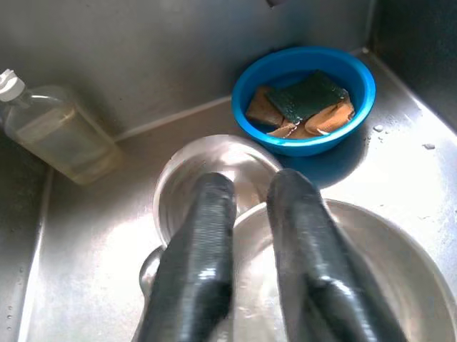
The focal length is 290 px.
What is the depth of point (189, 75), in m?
0.374
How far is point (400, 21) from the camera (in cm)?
32.2
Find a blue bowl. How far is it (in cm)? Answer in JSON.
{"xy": [281, 69], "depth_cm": 37.0}
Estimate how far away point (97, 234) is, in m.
0.343
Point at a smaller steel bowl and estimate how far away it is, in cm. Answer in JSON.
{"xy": [235, 157], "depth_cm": 30.5}
